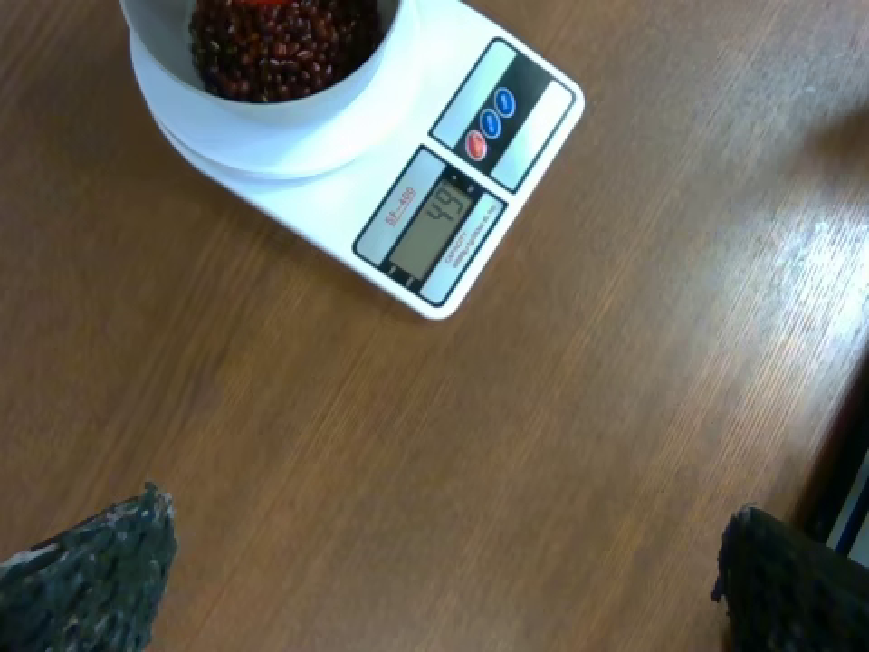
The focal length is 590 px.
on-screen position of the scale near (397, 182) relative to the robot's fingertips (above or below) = above
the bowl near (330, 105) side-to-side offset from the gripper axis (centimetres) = 6 left
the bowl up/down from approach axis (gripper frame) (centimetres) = 5 up
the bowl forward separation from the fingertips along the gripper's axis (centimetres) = 21
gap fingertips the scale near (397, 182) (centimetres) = 24
